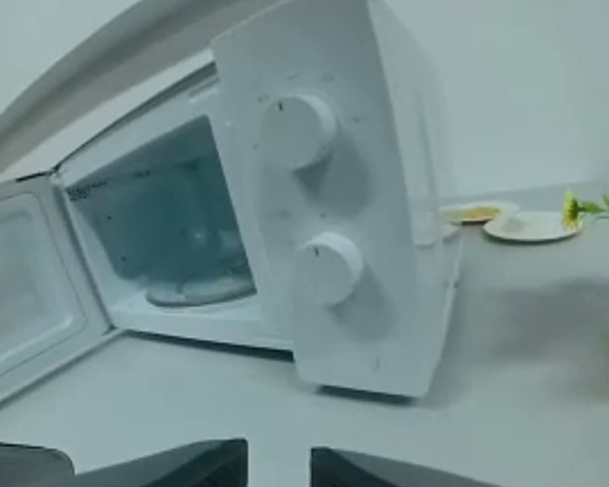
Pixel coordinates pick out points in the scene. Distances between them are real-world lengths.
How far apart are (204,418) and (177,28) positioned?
3.699ft

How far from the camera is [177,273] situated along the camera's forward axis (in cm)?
52.6

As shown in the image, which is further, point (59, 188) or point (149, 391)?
point (59, 188)

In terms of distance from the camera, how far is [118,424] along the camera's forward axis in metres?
0.26

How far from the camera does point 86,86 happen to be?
3.653ft

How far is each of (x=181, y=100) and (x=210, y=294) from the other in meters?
0.22

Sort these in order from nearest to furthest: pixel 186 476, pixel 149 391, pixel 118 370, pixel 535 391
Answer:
pixel 186 476 → pixel 535 391 → pixel 149 391 → pixel 118 370

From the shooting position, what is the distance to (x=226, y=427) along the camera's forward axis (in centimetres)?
23.5

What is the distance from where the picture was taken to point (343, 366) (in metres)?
0.22

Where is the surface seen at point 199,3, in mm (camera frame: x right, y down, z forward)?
(-306, -733, 906)

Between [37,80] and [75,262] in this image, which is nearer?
[75,262]

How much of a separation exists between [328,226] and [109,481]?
0.16 metres

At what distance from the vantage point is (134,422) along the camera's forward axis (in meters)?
0.26

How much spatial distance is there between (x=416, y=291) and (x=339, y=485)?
119mm

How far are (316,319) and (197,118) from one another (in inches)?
6.96

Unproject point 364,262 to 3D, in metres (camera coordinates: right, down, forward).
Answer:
(0.033, 0.010, 0.184)

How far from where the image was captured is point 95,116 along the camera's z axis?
114.2cm

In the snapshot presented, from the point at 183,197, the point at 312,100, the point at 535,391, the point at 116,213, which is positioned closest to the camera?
the point at 312,100

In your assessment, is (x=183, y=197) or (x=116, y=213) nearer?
(x=116, y=213)

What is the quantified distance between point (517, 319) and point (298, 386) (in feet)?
0.68

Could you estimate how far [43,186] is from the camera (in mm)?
373

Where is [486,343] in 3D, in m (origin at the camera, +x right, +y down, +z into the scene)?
(0.154, 0.082, 0.260)

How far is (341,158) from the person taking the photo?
0.17m
